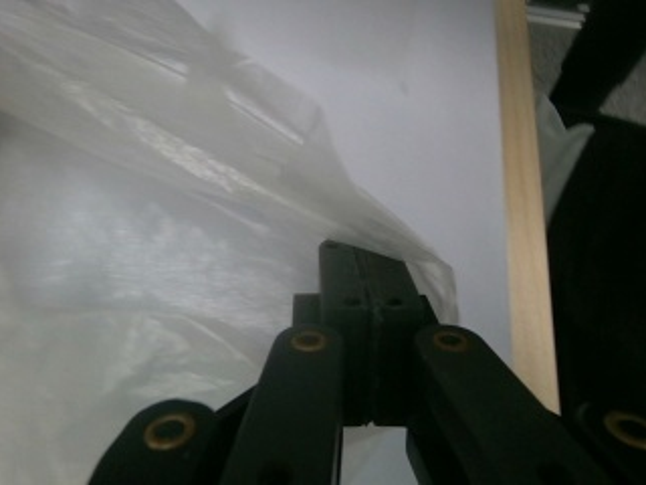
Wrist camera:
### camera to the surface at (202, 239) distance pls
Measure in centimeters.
approx. 14.7 cm

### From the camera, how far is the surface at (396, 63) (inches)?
approx. 6.9 in

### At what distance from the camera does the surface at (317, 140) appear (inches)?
approx. 6.2 in

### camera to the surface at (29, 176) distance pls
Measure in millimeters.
approx. 153 mm

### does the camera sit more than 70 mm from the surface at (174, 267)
yes

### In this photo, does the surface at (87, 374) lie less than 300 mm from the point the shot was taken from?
yes

